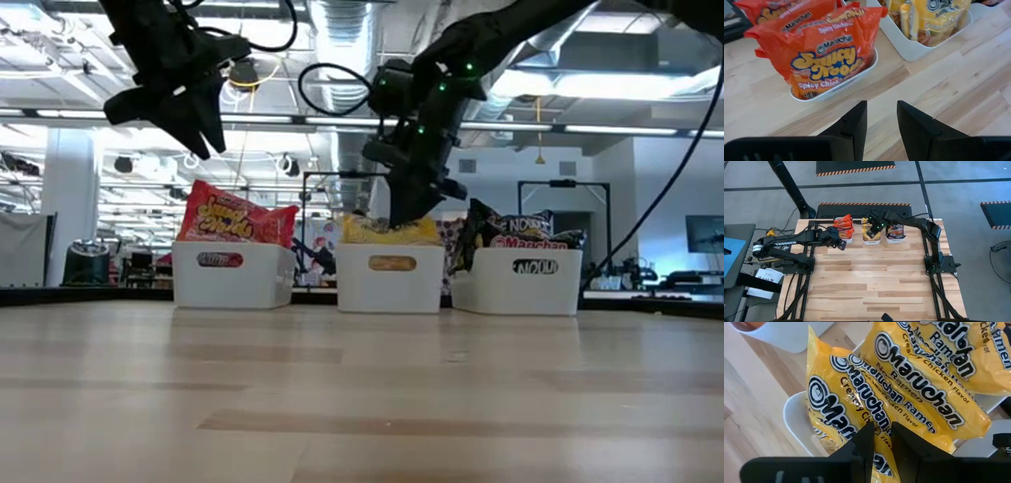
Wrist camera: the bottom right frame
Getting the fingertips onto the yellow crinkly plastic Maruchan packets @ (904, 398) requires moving 1.6cm right, 2.0cm up and 1.0cm forward.
